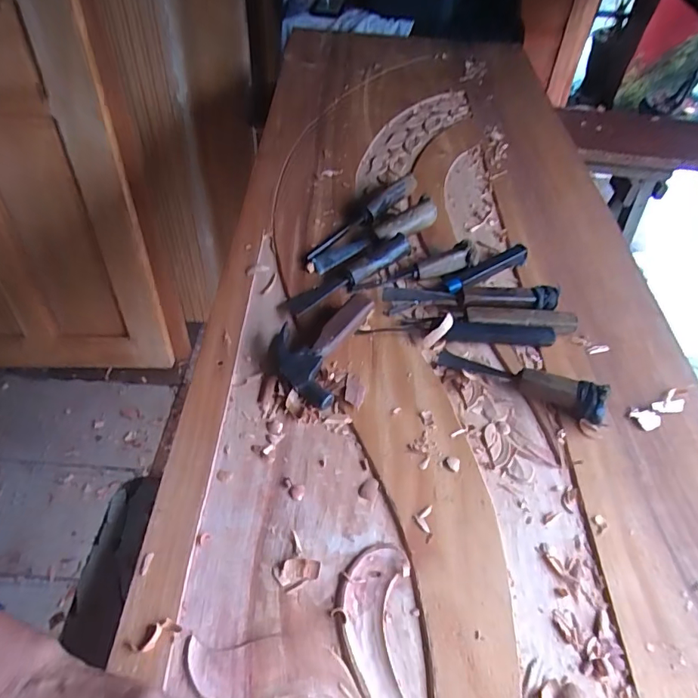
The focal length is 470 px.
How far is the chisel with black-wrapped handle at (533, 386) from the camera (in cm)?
52.6
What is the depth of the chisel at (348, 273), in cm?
62.1
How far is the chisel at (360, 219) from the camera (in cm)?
70.2
